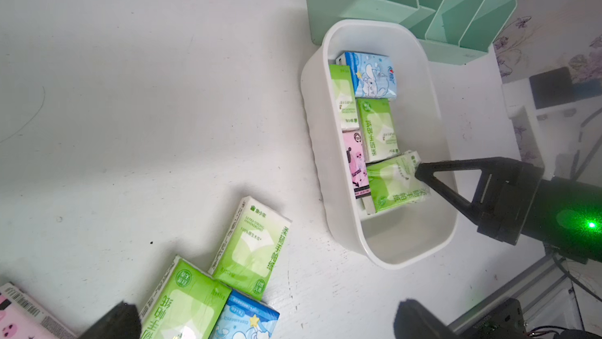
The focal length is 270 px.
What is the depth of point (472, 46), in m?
0.46
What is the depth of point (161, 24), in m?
0.27
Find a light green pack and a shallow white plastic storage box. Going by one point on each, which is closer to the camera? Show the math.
Light green pack: at (180, 312), depth ≈ 21.5 cm
Shallow white plastic storage box: at (426, 219), depth ≈ 33.5 cm
Comparison: 21.5 < 33.5
Closer: light green pack
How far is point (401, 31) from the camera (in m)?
0.32
